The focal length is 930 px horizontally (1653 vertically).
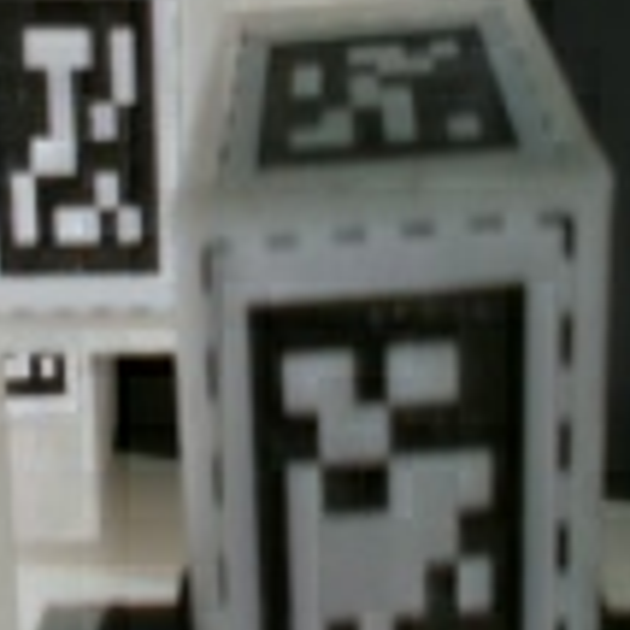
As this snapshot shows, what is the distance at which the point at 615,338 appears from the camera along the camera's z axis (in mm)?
224

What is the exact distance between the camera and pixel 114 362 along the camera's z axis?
8.56 inches

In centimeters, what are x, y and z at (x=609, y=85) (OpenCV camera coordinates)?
(6.7, -2.9, 21.0)

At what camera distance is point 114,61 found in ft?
0.356

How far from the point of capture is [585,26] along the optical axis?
20.7 centimetres

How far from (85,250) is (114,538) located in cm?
10.3

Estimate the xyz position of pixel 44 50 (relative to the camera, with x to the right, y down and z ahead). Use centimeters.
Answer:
(-3.2, -1.7, 10.8)

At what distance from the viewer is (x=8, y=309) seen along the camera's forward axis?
4.55 inches

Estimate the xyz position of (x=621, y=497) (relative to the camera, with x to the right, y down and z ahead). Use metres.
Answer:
(0.076, 0.025, 0.235)

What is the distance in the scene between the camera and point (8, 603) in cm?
15.1

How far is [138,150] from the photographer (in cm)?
11.1

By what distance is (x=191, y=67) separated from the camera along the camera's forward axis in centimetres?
10.8

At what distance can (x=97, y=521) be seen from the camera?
207 mm
